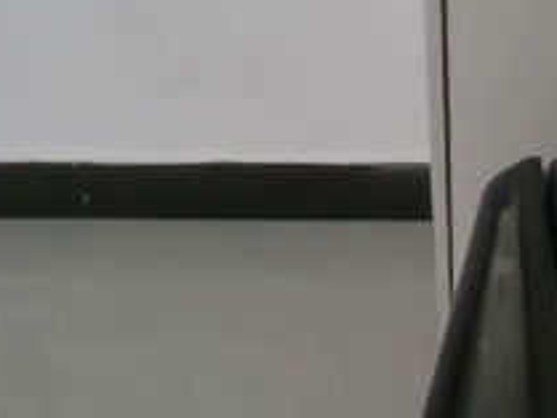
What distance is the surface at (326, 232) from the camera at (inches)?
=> 33.4 in
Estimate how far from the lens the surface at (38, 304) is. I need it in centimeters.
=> 83.8 cm
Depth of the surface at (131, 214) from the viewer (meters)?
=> 0.897 m
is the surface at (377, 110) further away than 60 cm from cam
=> Yes
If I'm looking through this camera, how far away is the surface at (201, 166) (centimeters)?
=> 84.8 cm
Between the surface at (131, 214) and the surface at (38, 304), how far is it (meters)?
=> 0.121 m
